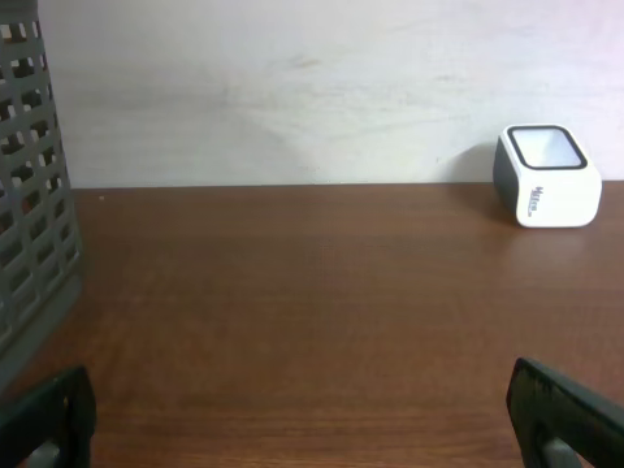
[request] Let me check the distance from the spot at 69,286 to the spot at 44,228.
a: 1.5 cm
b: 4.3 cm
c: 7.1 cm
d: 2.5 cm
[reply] c
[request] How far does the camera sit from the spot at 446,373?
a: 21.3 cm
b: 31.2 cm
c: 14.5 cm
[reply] b
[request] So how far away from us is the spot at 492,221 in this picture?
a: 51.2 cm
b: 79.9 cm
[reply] a
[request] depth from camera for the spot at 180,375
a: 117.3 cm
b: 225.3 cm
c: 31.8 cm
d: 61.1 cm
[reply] c
